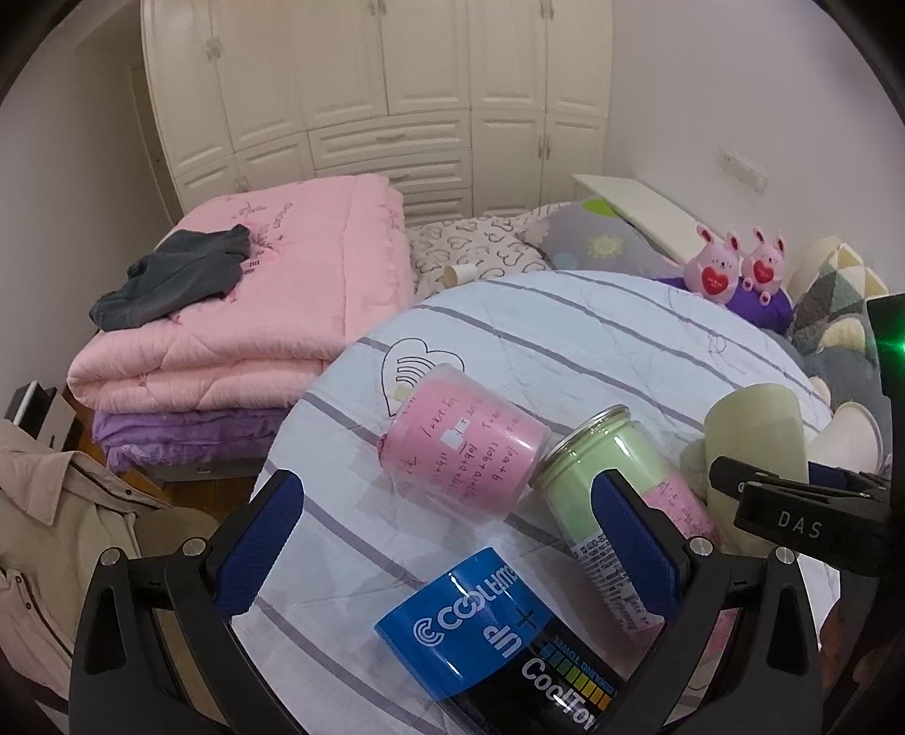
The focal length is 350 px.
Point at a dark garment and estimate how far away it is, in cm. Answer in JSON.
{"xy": [193, 266], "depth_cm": 60.2}
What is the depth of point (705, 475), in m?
0.182
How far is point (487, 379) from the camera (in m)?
0.244
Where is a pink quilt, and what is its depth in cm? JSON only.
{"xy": [328, 269], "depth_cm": 69.7}
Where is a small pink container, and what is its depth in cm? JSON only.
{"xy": [457, 440], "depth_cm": 15.4}
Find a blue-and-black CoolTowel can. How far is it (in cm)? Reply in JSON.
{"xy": [475, 636], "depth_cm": 9.4}
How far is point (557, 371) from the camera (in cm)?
24.8
